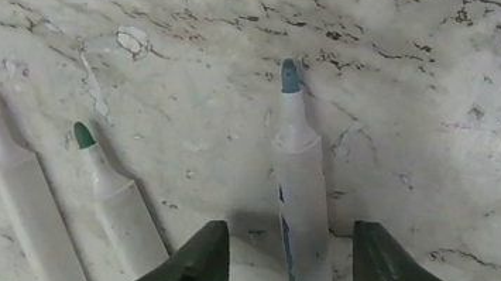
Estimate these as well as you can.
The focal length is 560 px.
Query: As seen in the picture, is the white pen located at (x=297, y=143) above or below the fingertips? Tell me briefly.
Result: The white pen located at (x=297, y=143) appears above the fingertips in the picture.
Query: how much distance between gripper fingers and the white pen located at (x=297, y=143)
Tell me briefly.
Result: The white pen located at (x=297, y=143) is located 2.4 cm from the end effector's fingertips.
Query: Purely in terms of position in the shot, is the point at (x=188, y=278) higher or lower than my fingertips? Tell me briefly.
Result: In the shot, the point at (x=188, y=278) appears lower than the fingertips.
